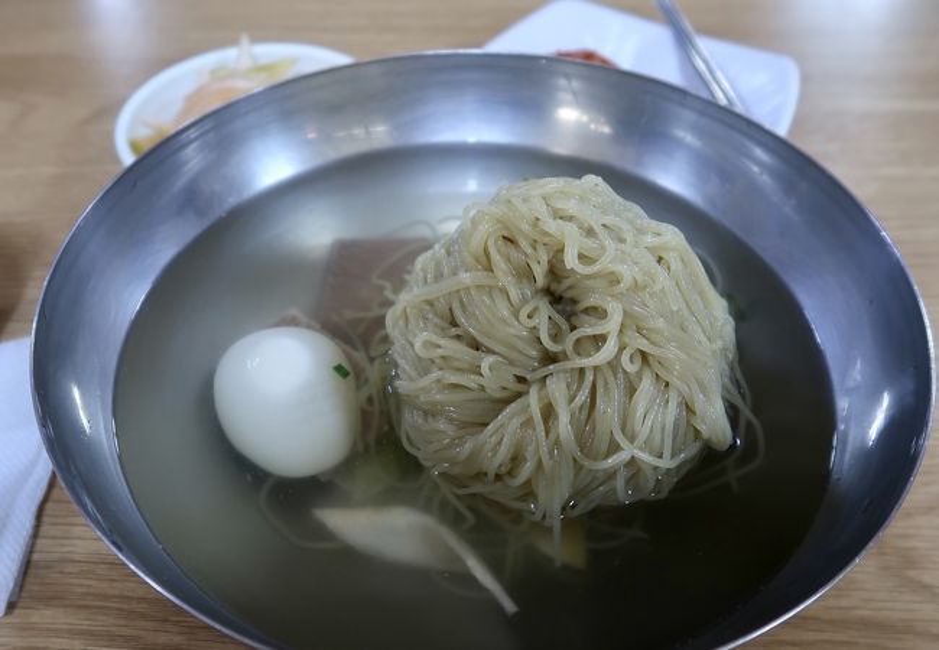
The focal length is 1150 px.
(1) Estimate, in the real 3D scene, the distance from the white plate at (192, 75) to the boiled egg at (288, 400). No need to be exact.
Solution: 20 centimeters or so.
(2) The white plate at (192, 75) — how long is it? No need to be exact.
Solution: Looks like 10 centimeters.
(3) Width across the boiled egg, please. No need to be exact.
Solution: 4 centimeters or so.
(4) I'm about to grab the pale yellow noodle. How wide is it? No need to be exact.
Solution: 10 centimeters or so.
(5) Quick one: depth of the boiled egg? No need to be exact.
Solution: Its depth is about 34 centimeters.
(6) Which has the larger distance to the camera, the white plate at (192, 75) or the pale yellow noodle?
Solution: It's the white plate.
